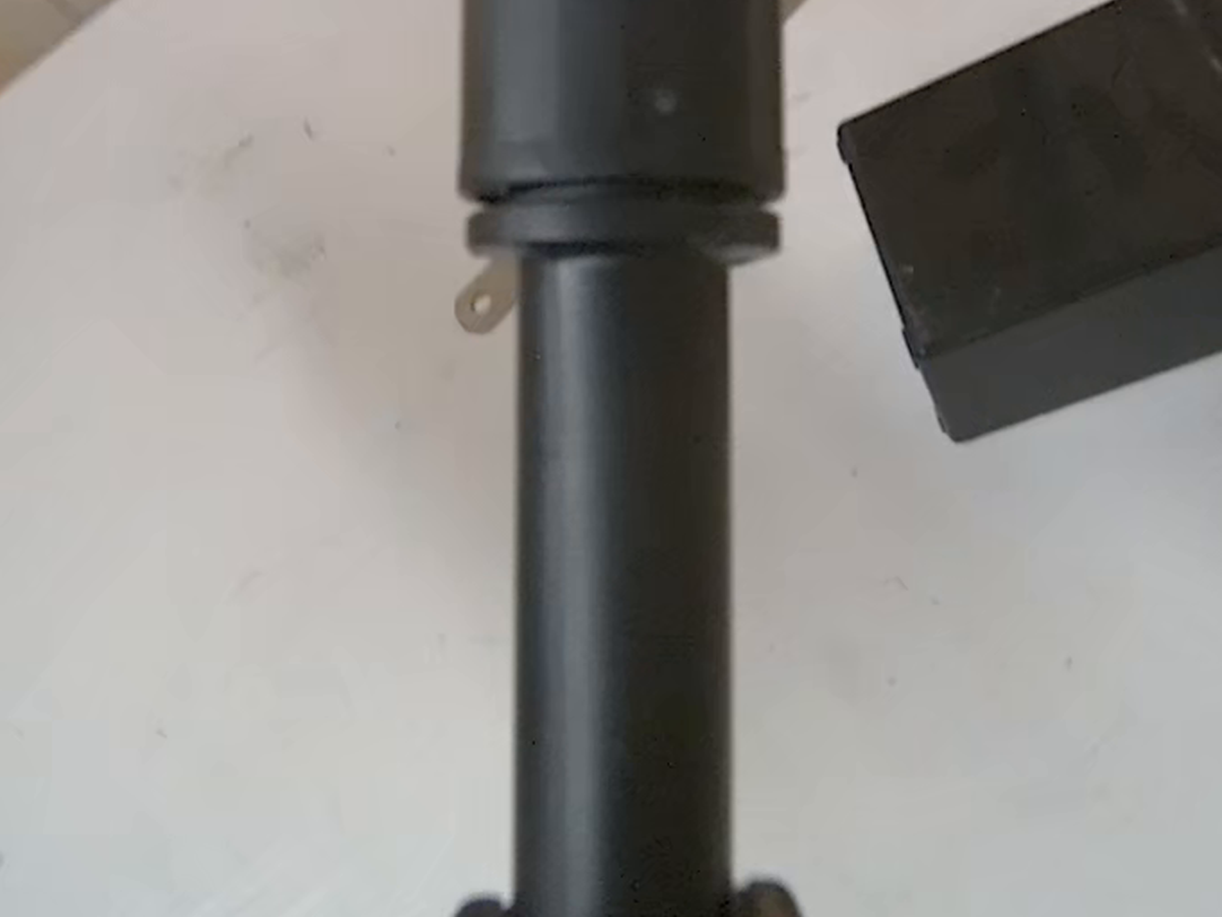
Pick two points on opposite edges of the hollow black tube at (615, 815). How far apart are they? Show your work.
Physical size ≈ 1.4 cm
Opposite edges: (517, 816), (729, 815)
Apparent size = √((729 - 517)² + (816 - 815)²) = 212 px
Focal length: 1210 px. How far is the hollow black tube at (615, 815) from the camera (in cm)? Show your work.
Distance = focal length × physical size / apparent size = 1210 × 1.4 / 212 = 8.0 cm
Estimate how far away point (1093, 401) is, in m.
0.285
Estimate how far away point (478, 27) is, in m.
0.083
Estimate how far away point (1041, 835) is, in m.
0.245
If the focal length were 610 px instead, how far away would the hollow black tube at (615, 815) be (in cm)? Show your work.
Distance = focal length × physical size / apparent size = 610 × 1.4 / 212 = 4.0 cm
